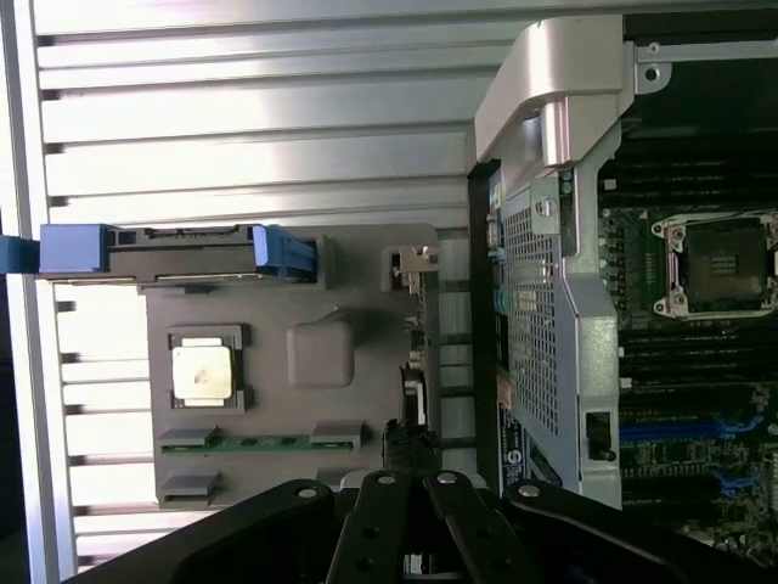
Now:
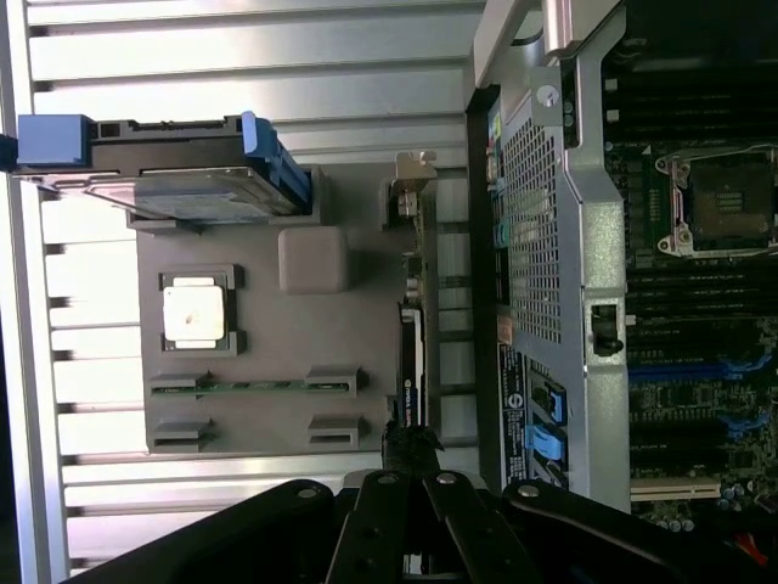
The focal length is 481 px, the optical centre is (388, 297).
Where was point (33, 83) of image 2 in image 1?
[45, 145]
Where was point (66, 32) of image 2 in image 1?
[76, 93]
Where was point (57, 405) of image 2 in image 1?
[69, 458]
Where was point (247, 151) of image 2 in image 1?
[258, 263]
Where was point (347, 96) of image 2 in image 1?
[351, 158]
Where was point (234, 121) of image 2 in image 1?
[244, 229]
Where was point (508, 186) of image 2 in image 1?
[509, 260]
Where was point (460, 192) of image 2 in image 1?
[460, 252]
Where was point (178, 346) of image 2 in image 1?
[186, 404]
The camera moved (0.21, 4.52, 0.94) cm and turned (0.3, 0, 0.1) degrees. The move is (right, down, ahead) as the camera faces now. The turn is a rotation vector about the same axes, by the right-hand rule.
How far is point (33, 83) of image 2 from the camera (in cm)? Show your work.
Match in image 1: (45, 145)
Lens distortion: small
Without the rotation = (45, 145) rotated by (-0.3, 0, -0.1) degrees = (45, 148)
Parallax in y = 148 - 83 = 65 px
Pixels from centre = 148 - 297 = -149 px
Depth = (focal length * move down - pixels from centre * move ahead) / parallax = (481 * 4.52 - (-149) * 0.94) / 65 = (2174.12 - (-140.06)) / 65 = 2314.18 / 65 = 35.6 cm
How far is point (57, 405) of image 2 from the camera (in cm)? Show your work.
Match in image 1: (69, 458)
Lens distortion: small
Without the rotation = (69, 458) rotated by (-0.3, 0, -0.1) degrees = (69, 461)
Parallax in y = 461 - 405 = 56 px
Pixels from centre = 461 - 297 = 164 px
Depth = (focal length * move down - pixels from centre * move ahead) / parallax = (481 * 4.52 - 164 * 0.94) / 56 = (2174.12 - 154.16) / 56 = 2019.96 / 56 = 36.1 cm
